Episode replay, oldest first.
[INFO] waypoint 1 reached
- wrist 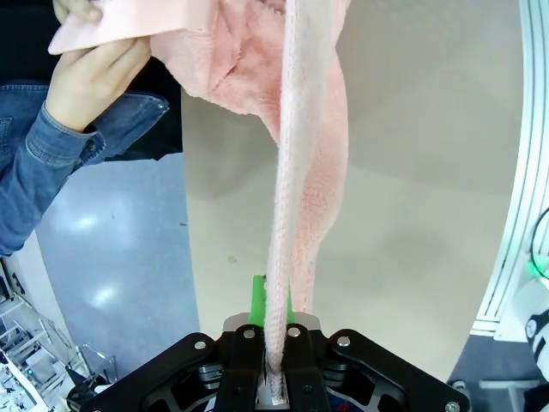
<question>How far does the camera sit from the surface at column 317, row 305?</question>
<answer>58.2 cm</answer>
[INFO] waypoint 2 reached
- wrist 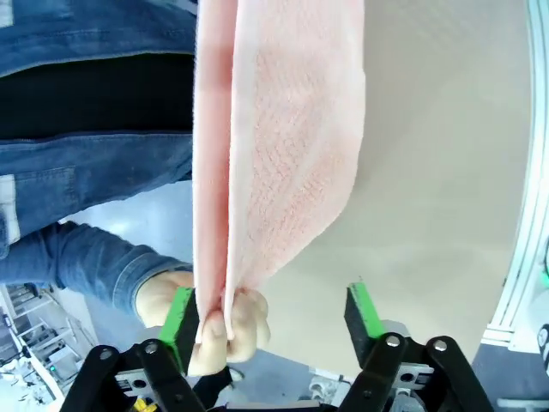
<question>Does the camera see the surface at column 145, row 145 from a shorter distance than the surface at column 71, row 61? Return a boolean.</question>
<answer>false</answer>
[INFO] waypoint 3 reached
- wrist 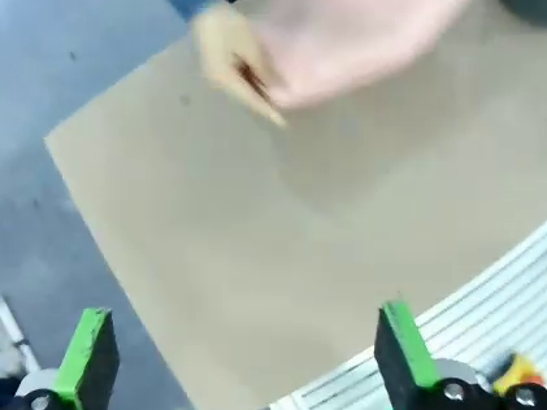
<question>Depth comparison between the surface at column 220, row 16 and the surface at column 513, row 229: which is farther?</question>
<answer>the surface at column 513, row 229</answer>
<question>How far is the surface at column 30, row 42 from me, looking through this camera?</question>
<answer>175.4 cm</answer>
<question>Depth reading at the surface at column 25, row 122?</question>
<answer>173.1 cm</answer>
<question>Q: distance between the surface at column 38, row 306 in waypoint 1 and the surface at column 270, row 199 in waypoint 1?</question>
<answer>443.5 cm</answer>
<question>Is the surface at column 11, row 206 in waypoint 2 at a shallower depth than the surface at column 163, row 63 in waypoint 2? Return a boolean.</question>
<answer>true</answer>
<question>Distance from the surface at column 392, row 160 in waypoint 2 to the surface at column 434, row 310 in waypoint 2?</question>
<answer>29.6 cm</answer>
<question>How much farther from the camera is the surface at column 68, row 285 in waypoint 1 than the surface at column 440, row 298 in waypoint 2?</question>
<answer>211.2 cm</answer>
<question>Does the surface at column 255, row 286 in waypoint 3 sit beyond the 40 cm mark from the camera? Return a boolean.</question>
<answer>true</answer>
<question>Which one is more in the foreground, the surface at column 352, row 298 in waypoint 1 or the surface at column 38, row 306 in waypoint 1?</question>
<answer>the surface at column 352, row 298 in waypoint 1</answer>
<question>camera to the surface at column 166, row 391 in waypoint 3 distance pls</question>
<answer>166.8 cm</answer>
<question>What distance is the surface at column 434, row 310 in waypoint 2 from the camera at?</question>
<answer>52.2 cm</answer>
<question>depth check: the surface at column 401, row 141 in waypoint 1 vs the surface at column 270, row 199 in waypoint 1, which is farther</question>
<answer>the surface at column 270, row 199 in waypoint 1</answer>
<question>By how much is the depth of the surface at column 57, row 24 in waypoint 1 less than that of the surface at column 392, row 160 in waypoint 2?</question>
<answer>21.8 cm</answer>
